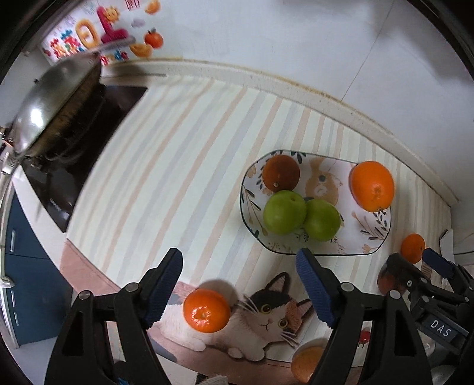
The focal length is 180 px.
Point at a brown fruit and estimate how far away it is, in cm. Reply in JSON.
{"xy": [281, 173], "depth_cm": 22.5}
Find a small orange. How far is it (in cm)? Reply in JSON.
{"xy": [206, 310], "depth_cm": 18.9}
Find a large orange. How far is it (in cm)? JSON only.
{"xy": [372, 186], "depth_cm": 20.9}
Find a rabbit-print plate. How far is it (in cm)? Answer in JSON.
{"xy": [367, 246], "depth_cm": 23.6}
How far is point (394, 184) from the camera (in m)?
0.208
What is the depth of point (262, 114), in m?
0.321
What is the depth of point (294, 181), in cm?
23.3
